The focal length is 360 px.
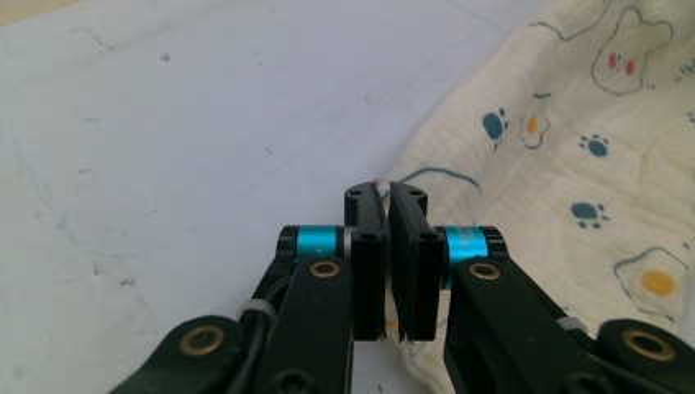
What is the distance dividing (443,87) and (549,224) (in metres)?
0.101

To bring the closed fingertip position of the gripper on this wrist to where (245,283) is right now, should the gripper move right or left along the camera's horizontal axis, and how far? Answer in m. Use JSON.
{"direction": "left", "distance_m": 0.051}

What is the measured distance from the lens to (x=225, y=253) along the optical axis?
15.0 cm

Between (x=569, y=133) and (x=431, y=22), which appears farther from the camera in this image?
(x=431, y=22)

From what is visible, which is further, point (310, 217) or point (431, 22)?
point (431, 22)

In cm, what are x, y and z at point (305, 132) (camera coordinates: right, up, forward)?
(-2.2, 3.5, 19.0)

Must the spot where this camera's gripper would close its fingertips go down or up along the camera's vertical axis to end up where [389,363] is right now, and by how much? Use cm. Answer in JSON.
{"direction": "down", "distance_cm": 5.2}

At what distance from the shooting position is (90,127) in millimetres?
185

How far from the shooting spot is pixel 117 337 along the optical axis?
5.10 inches

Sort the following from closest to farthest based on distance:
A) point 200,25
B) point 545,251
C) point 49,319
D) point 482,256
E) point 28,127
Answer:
point 482,256 < point 49,319 < point 545,251 < point 28,127 < point 200,25

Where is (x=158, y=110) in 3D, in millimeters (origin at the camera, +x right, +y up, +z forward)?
(-104, 47, 193)

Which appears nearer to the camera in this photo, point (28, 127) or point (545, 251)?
point (545, 251)

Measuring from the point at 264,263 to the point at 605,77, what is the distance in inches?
8.77

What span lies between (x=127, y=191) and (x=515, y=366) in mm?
172

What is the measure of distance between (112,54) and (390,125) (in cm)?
17.7

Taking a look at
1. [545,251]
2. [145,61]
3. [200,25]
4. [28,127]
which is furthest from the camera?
[200,25]

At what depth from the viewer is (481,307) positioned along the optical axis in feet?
0.202

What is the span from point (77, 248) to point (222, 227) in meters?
0.059

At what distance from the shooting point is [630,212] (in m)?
0.171

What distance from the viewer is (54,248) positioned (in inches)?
5.79

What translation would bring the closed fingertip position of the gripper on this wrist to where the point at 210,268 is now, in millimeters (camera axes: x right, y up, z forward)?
(-66, -22, 32)

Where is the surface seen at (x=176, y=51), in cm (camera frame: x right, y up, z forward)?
(-10.8, 9.1, 22.3)

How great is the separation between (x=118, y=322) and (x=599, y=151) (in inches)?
9.48

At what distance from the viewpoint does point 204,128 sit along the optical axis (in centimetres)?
18.7

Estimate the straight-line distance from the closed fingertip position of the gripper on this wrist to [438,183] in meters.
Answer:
0.035

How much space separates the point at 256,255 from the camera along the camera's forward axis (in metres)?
0.150

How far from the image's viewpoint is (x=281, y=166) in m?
0.177
